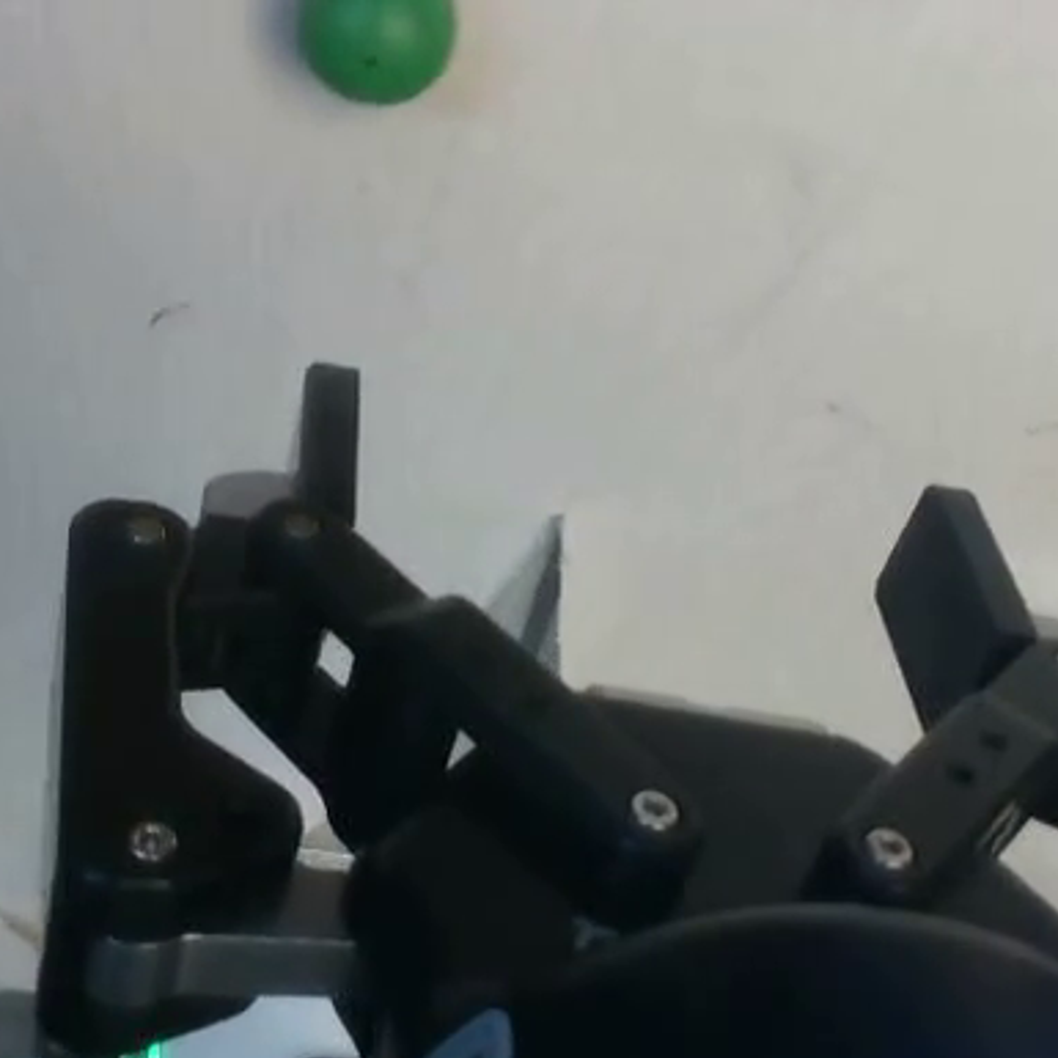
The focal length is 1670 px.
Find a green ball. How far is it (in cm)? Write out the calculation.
Position in the image: (380, 53)
Opposite edges: (303, 52), (449, 52)
Size in pixels = 449 - 303 = 146 px
Actual size ~ 4.0 cm
Depth = focal length * actual size / size in pixels = 1670 * 4.0 / 146 = 45.8 cm
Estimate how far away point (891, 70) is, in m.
0.49
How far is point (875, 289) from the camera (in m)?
0.54
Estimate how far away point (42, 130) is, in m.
0.50
